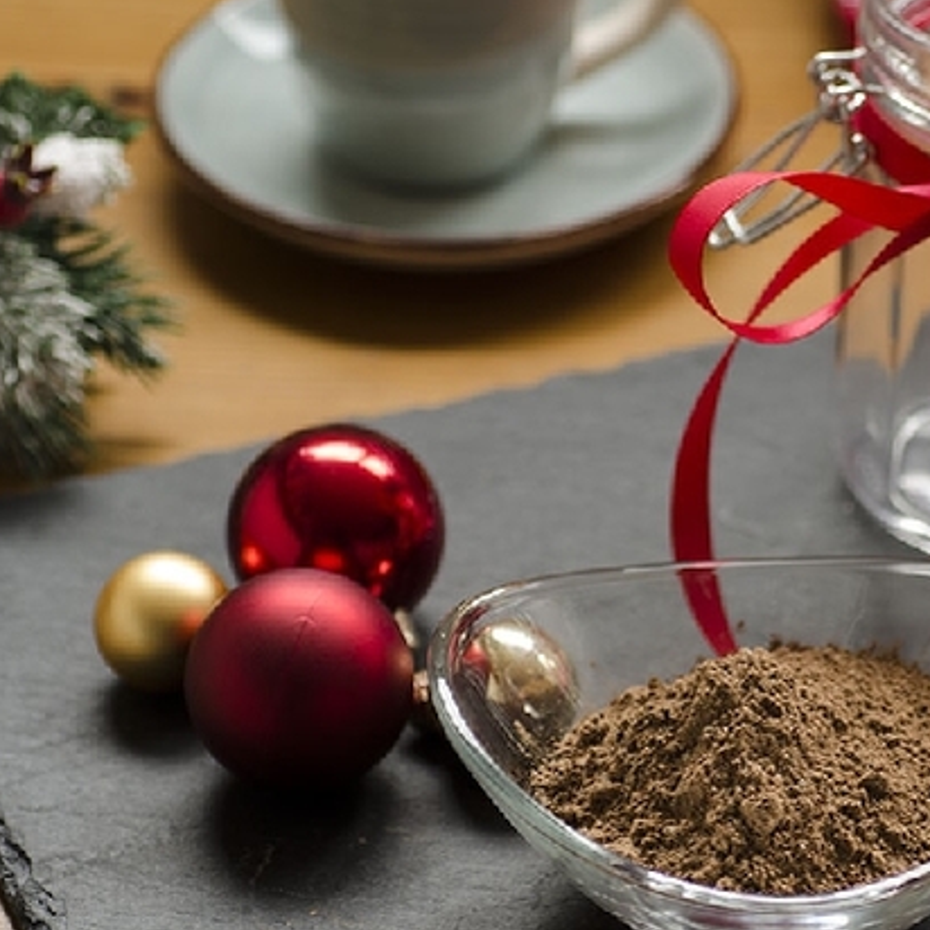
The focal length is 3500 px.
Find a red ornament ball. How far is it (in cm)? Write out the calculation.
Position in the image: (299, 680)
Opposite edges: (183, 685), (411, 678)
Span in pixels = sqrt((411 - 183)^2 + (685 - 678)^2) = 228 px
Physical span ≈ 3.8 cm
Distance from the camera = focal length * physical span / span in pixels = 3500 * 3.8 / 228 = 58.3 cm
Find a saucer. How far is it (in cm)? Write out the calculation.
Position in the image: (486, 226)
Opposite edges: (165, 141), (716, 150)
Span in pixels = sqrt((716 - 165)^2 + (150 - 141)^2) = 551 px
Physical span ≈ 12.0 cm
Distance from the camera = focal length * physical span / span in pixels = 3500 * 12.0 / 551 = 76.2 cm
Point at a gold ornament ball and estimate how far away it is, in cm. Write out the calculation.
Position in the image: (154, 617)
Opposite edges: (120, 678), (188, 556)
Span in pixels = sqrt((188 - 120)^2 + (678 - 556)^2) = 140 px
Physical span ≈ 2.5 cm
Distance from the camera = focal length * physical span / span in pixels = 3500 * 2.5 / 140 = 62.5 cm
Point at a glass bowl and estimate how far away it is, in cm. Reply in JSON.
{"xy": [806, 599], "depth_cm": 61.7}
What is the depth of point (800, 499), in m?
0.69
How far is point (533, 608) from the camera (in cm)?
60.4
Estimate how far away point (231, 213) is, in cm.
73.6
